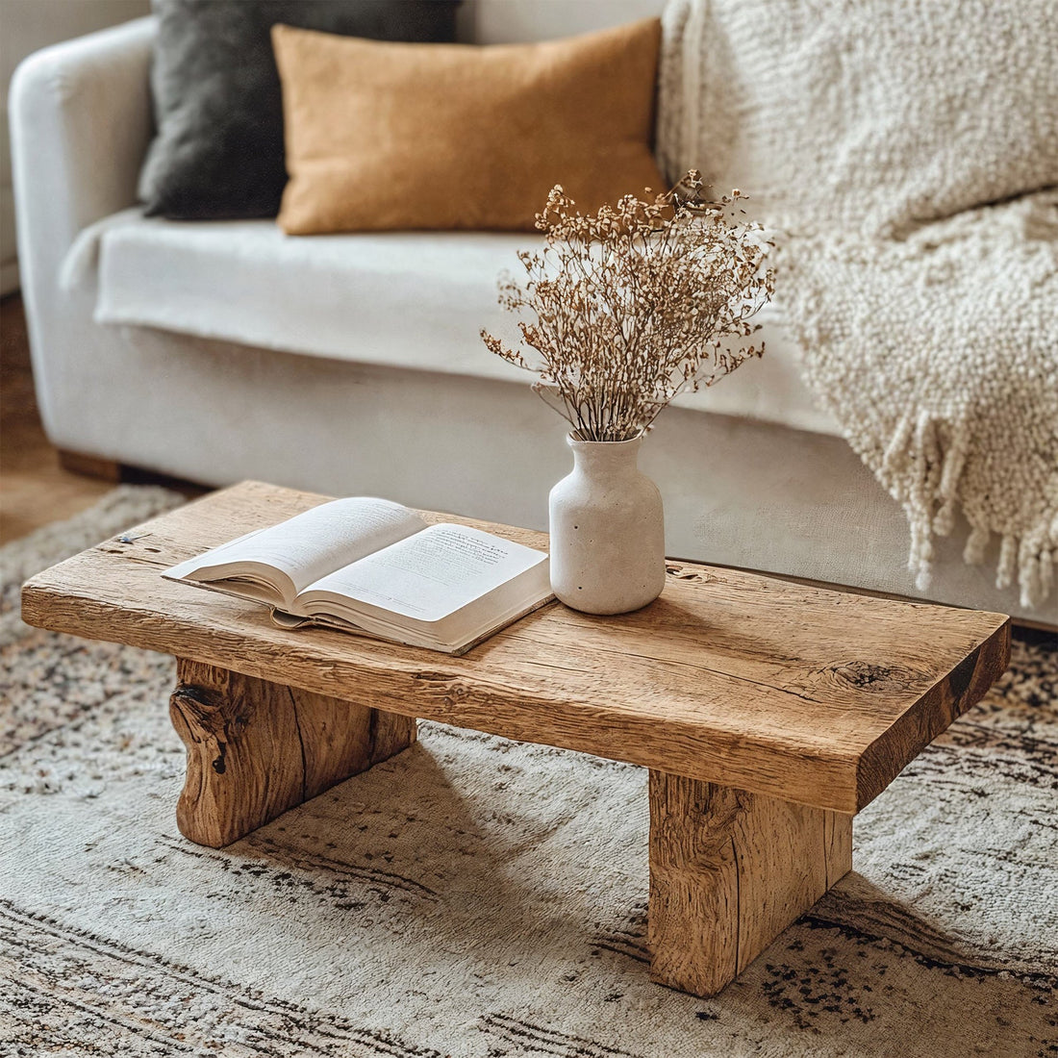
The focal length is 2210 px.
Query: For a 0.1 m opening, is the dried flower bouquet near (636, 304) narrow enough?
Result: no
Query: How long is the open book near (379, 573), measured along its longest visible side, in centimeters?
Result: About 31.9 cm.
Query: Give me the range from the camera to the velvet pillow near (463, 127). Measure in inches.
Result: 104.0 in from the camera.
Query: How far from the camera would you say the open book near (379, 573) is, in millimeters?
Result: The camera is 1822 mm from the open book near (379, 573).
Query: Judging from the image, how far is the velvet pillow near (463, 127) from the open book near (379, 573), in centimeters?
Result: Estimated: 97.1 cm.
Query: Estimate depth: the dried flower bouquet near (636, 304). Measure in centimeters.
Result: About 172.0 cm from the camera.
